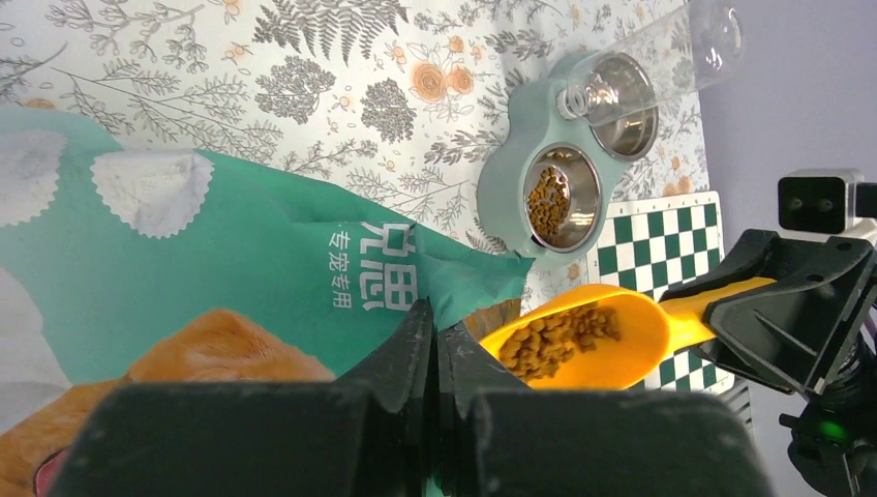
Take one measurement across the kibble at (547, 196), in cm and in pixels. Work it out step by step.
Real span: about 7.5 cm
Edge pixels: (544, 170), (552, 235)
Span in the image = sqrt((552 - 544)^2 + (235 - 170)^2) = 65 px
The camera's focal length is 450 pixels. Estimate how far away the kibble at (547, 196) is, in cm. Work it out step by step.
Depth = focal length * real span / span in the image = 450 * 7.5 / 65 = 51.9 cm
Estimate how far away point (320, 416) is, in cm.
3.2
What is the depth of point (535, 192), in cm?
51.0
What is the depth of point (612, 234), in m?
0.605
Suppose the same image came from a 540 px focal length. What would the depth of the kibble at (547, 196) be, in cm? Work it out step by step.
Depth = focal length * real span / span in the image = 540 * 7.5 / 65 = 62.3 cm
